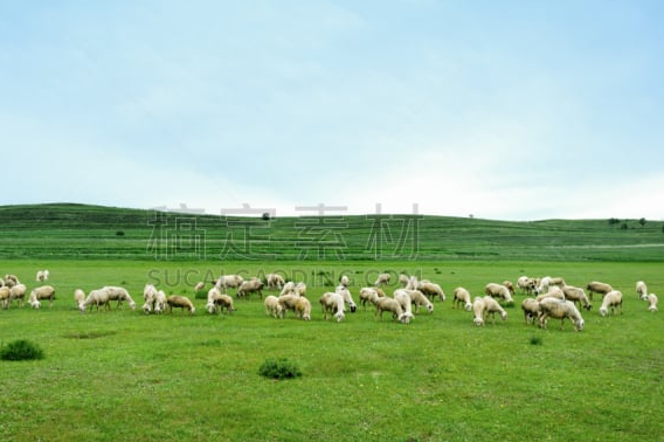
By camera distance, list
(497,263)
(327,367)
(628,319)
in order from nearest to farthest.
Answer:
(327,367) < (628,319) < (497,263)

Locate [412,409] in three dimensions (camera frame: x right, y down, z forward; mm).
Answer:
(1695, 4092, 9950)

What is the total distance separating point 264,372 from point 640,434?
8.16 metres

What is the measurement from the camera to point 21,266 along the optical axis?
2166 inches

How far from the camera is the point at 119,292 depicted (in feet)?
78.8

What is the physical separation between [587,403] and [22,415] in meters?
12.2

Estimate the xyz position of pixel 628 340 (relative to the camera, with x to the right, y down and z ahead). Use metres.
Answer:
(10.70, 4.44, 17.83)

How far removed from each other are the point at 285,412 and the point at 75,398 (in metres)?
4.78

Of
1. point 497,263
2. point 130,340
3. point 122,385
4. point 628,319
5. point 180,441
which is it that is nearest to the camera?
point 180,441

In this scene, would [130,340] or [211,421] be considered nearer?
[211,421]

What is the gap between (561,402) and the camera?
10.8 meters

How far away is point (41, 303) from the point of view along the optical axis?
25.2 meters

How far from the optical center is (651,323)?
2193 cm

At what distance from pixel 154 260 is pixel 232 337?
58619 mm

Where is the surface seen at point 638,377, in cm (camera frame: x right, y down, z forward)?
(817, 424, 1310)

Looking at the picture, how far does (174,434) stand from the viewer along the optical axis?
321 inches

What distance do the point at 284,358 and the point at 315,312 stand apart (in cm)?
1187

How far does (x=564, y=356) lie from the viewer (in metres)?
15.3

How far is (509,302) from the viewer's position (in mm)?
28994

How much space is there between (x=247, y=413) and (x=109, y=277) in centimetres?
3758

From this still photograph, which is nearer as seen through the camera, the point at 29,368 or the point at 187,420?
the point at 187,420

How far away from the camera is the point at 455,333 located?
1863 centimetres

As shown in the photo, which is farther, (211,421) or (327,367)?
(327,367)
